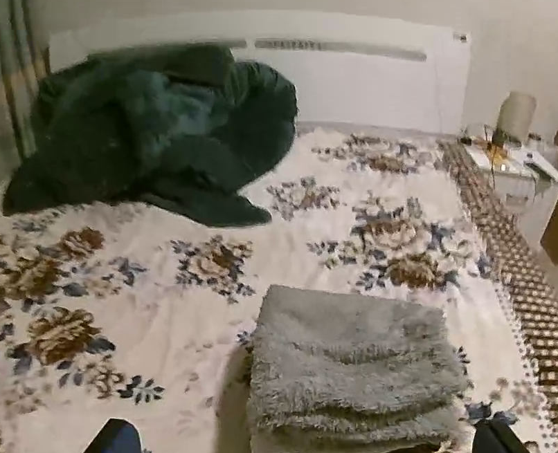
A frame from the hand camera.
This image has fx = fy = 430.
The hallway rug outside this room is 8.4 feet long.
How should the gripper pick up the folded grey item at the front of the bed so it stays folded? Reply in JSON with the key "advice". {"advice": "Grip all the layers together, lift slowly and keep it level so it does not unfold."}
Less than 70 cm between the lens and the dark green blanket at pixel (156, 135)? no
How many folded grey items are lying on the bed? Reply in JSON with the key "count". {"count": 1}
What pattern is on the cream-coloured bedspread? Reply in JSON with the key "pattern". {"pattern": "floral"}
When you look at this photo, can you tell me which of the two, the grey fuzzy pants at pixel (353, 377) or the floral bedspread at pixel (93, 329), is positioned farther away from the camera that took it? the floral bedspread
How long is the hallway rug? 8.4 feet
